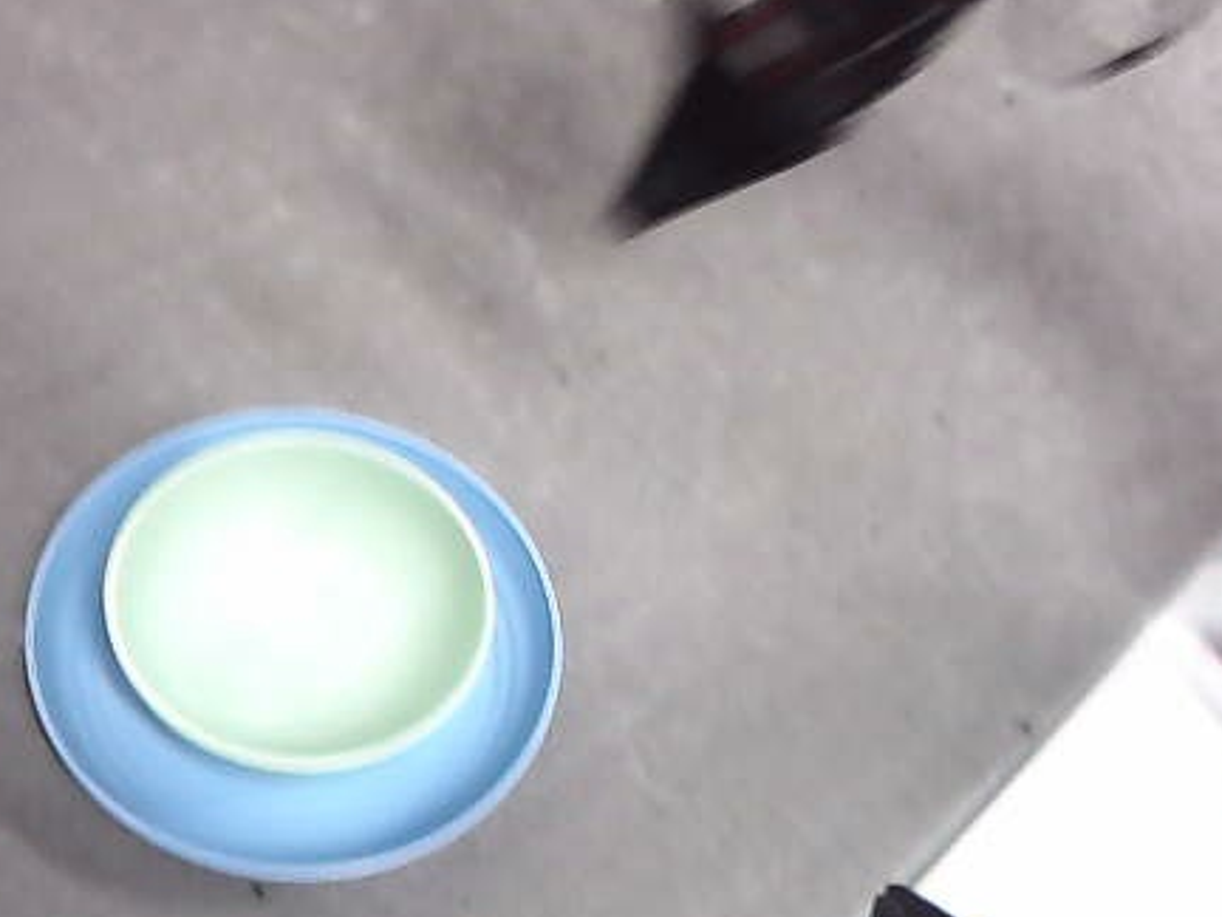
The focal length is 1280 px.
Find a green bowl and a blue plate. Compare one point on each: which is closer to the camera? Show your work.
Green bowl: pixel (298, 578), depth ≈ 51.6 cm
Blue plate: pixel (233, 819), depth ≈ 46.0 cm
Compare the depths: 46.0 < 51.6
Answer: blue plate
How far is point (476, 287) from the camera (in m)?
0.61
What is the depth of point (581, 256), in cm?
63.3
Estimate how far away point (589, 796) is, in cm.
49.3
